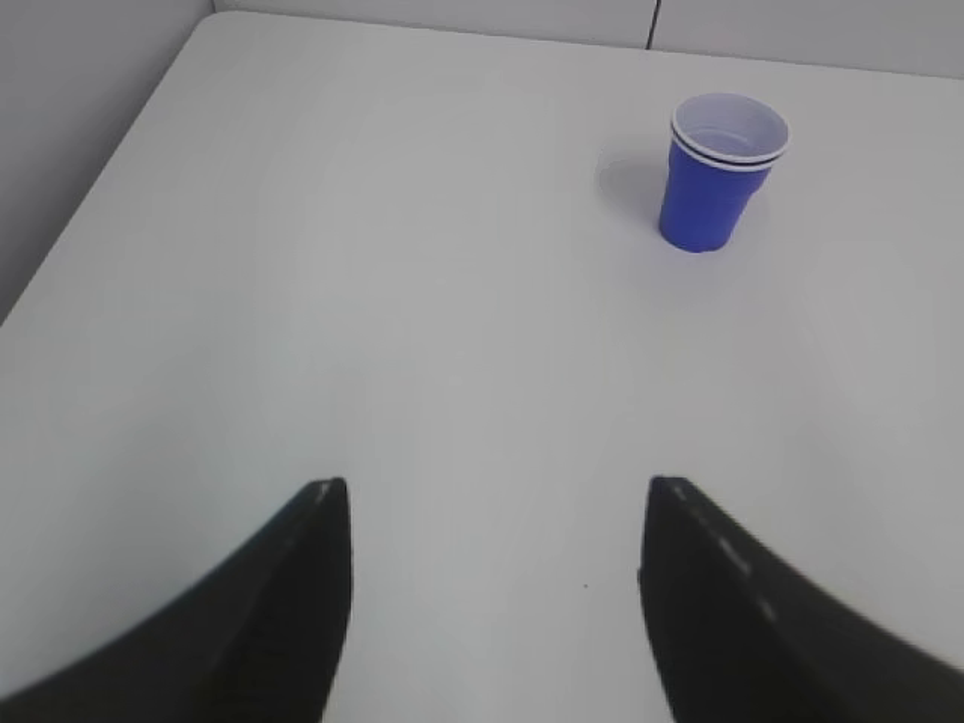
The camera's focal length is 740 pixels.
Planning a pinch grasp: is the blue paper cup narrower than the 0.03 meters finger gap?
no
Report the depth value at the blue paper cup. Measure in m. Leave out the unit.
0.456
